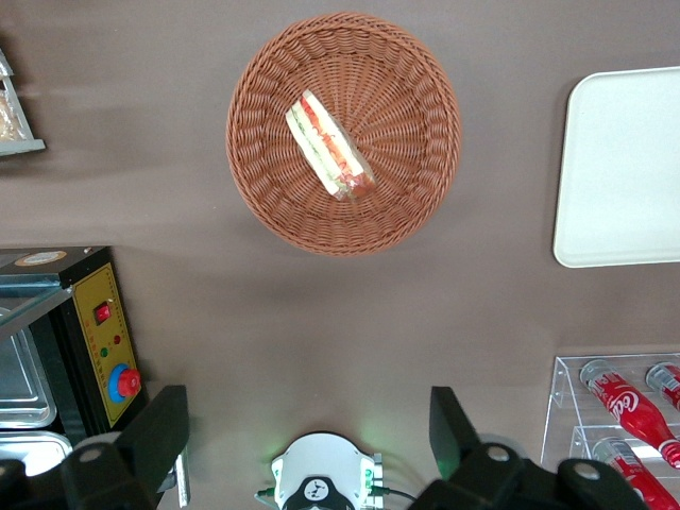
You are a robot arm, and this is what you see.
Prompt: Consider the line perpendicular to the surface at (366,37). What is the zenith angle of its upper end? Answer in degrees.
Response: 67

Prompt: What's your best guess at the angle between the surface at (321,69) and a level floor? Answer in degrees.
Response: 1

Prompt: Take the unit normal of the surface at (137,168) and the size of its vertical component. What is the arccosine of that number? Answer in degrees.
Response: 0

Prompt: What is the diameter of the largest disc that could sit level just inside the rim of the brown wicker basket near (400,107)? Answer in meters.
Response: 0.27

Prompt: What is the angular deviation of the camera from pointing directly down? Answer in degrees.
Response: 20

